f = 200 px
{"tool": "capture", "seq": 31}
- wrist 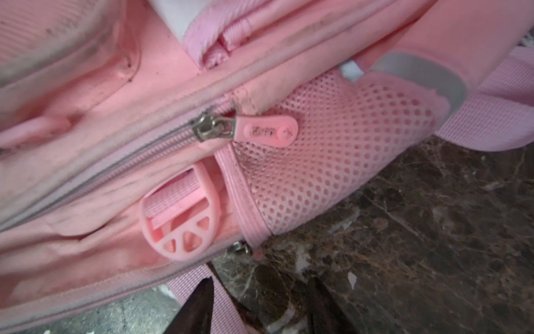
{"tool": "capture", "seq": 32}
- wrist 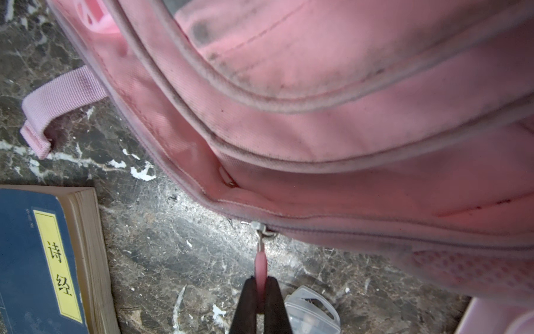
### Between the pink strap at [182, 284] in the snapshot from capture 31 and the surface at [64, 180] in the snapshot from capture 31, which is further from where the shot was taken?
pink strap at [182, 284] in the snapshot from capture 31

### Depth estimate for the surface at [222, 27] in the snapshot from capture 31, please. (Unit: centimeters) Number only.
7.3

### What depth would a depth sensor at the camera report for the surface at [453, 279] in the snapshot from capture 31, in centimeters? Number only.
11.9

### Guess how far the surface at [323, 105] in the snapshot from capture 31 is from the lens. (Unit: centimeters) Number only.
8.3

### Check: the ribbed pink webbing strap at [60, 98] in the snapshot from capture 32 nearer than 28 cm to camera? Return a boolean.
True

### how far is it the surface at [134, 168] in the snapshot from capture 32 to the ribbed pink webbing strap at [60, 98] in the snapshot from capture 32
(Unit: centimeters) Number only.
7.0

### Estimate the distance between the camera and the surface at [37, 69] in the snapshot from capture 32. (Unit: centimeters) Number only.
14.4

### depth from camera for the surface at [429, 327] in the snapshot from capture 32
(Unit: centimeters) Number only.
13.6

